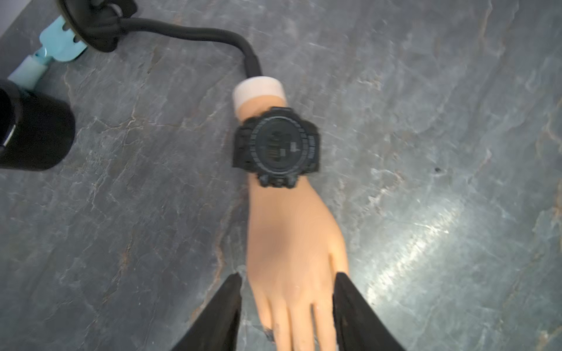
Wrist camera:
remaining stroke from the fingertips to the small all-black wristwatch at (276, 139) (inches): 3
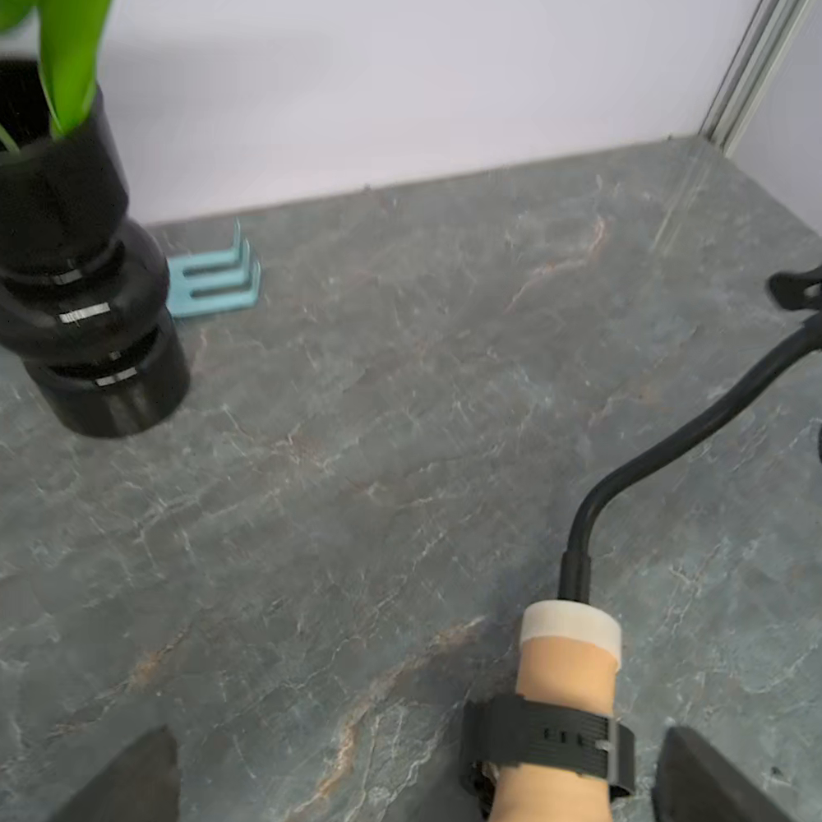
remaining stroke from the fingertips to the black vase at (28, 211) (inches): 9
